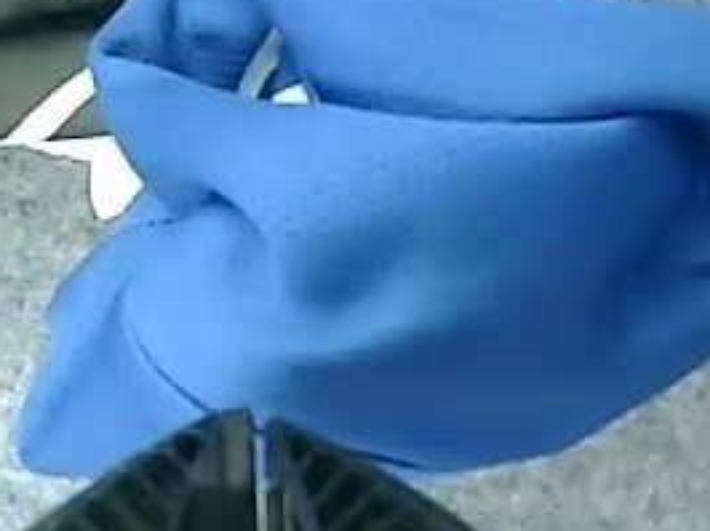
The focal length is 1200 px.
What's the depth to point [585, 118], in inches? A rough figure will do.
I'd say 5 inches.
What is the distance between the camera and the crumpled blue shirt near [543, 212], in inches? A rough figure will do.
The depth is 5 inches.
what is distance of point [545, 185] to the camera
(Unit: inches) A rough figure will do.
Roughly 5 inches.
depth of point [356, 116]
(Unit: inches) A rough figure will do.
It's about 5 inches away.
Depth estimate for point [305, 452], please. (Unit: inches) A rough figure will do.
Its depth is about 5 inches.
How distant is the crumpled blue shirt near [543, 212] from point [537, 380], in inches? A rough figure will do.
Approximately 1 inch.
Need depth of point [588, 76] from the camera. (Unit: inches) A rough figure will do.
The depth is 5 inches.
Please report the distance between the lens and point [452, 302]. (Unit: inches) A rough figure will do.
Its depth is about 5 inches.
